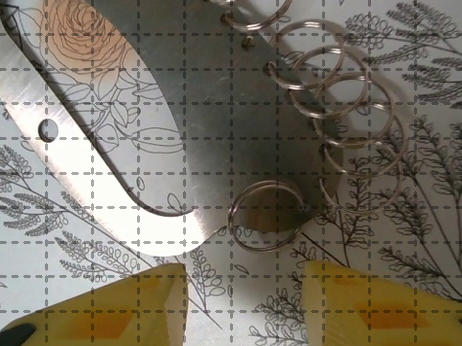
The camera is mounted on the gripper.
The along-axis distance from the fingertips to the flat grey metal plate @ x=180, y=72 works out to 5.0 cm.
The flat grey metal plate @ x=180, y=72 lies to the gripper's left.
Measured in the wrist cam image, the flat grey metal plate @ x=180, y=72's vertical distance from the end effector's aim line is 3.8 cm up.
